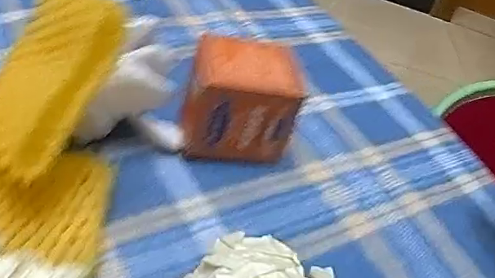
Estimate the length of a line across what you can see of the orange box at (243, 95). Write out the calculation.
Real size ≈ 5.9 cm
Edge pixels: (236, 159), (250, 40)
Size in pixels = √((250 − 236)² + (159 − 40)²) = 120 px
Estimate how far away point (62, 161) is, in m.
0.203
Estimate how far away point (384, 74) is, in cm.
33.5
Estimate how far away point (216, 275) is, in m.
0.101
